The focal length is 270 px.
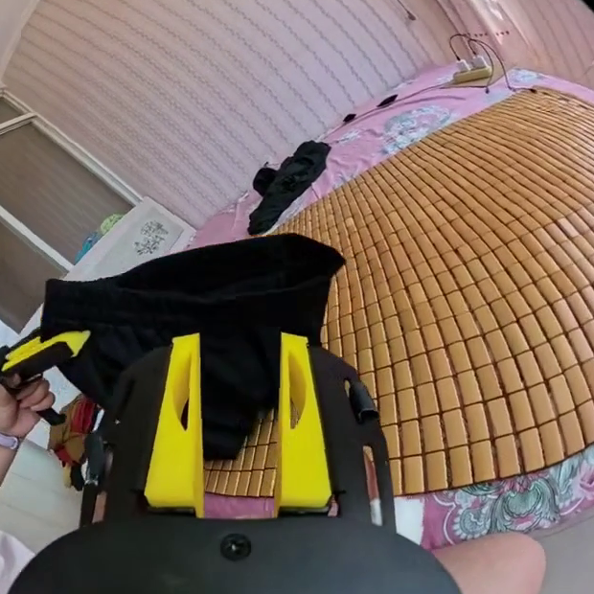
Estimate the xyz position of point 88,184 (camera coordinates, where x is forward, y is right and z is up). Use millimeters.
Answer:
(1603, -1553, 956)

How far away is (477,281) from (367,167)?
2.023 ft

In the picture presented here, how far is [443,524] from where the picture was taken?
0.18m

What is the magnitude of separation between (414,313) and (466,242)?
14.7 cm

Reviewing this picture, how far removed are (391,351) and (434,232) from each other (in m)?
0.23

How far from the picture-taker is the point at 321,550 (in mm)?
38

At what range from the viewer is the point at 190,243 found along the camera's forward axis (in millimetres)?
1884

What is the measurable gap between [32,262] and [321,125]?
1975 mm

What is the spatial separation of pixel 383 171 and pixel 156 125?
163.9 centimetres

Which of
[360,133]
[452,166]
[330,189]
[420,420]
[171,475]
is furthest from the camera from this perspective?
[360,133]

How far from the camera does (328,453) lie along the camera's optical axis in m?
0.07

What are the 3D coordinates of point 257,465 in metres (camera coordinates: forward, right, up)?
(0.330, -0.048, -0.236)

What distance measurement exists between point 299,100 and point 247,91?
0.32 m

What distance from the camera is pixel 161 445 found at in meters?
0.06

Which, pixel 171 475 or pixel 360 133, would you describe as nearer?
pixel 171 475

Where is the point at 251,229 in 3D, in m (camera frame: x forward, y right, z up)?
(1.046, -0.172, 0.269)

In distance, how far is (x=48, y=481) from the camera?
66.5 cm

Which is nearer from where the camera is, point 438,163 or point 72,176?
point 438,163

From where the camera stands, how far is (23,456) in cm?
62.9

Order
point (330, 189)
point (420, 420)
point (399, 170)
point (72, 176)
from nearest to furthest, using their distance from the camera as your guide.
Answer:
point (420, 420), point (399, 170), point (330, 189), point (72, 176)

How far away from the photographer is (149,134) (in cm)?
154.0

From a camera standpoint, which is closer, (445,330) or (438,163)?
(445,330)

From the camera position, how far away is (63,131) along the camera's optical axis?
135.6 cm
